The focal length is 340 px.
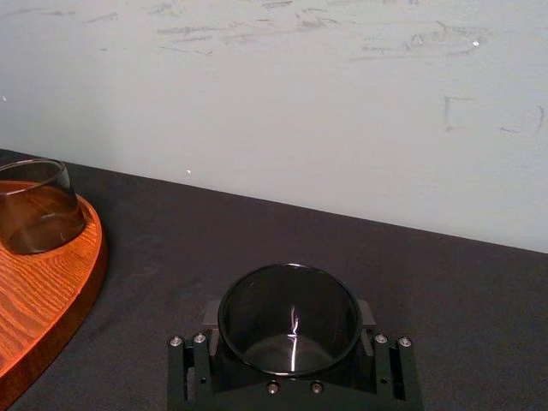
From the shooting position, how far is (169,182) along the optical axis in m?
0.409

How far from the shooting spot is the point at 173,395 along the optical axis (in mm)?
132

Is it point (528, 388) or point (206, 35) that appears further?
point (206, 35)

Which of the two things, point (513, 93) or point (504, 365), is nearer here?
point (504, 365)

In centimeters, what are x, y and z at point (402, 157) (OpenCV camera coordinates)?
(10.9, -4.6, 29.0)

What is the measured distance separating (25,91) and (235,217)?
33.9cm

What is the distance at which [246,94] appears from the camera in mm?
317

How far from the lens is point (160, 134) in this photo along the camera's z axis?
379 mm

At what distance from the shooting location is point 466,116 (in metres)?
0.257

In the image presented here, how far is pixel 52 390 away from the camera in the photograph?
7.41 inches

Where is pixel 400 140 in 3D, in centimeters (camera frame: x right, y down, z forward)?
(10.5, -5.9, 28.4)

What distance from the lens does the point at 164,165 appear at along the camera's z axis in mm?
400

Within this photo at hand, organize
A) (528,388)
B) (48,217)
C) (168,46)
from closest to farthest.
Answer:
(528,388) → (48,217) → (168,46)

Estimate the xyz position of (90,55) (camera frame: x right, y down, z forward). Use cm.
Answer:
(-20.3, -17.0, 36.5)

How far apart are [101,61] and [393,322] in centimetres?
38.4

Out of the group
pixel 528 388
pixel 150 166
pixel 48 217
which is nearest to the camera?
pixel 528 388

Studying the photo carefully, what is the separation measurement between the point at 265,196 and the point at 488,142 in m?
0.208

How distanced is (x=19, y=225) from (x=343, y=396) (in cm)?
28.0

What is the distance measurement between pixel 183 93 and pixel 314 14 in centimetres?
15.2

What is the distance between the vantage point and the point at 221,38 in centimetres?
30.1

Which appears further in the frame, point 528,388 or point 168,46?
point 168,46

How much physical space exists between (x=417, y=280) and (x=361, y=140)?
12.6 cm

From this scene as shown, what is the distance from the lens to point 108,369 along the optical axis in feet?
0.650
